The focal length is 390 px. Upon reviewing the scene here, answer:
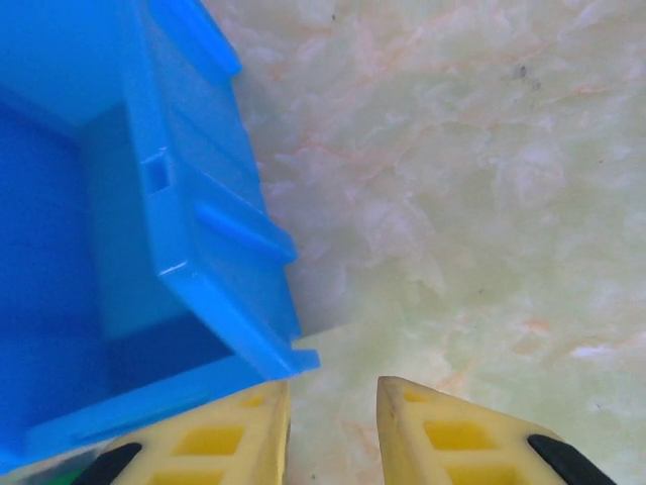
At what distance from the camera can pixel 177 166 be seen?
0.403 ft

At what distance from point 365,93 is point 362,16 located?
55mm

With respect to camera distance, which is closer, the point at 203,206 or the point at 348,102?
the point at 203,206

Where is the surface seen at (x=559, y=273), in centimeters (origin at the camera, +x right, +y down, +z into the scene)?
(10.9, 1.4, 18.2)

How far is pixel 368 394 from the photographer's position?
0.195 metres

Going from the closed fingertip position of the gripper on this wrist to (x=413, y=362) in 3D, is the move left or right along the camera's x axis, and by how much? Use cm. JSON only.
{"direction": "right", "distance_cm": 4.1}

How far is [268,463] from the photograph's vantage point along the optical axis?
0.068 m

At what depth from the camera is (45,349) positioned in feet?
0.682

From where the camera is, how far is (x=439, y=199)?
206 millimetres

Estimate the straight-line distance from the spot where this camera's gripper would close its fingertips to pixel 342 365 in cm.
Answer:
11.2

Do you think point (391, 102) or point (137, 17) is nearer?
point (137, 17)

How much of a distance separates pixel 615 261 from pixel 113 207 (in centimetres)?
29.2

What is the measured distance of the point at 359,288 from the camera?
208 mm

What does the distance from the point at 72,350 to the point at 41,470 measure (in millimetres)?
87

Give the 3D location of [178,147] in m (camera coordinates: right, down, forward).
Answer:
(-0.049, -0.032, 0.129)

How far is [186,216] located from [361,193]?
12.1cm

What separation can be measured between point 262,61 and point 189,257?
195mm

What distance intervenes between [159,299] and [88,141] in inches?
5.54

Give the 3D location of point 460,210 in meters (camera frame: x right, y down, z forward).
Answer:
(0.069, -0.017, 0.201)

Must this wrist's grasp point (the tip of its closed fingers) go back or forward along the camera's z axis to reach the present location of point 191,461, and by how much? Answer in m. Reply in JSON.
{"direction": "back", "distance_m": 0.034}

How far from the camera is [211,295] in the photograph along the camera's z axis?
119 millimetres

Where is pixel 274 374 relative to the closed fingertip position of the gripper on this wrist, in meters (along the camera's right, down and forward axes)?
(-0.021, 0.012, 0.052)

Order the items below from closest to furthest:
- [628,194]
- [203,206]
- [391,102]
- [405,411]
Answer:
[405,411]
[203,206]
[628,194]
[391,102]

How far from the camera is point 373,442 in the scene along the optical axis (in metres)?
0.189

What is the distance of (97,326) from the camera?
0.800 feet

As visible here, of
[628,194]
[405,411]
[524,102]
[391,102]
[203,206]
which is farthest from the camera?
[391,102]

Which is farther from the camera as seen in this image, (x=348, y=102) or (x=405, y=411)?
(x=348, y=102)
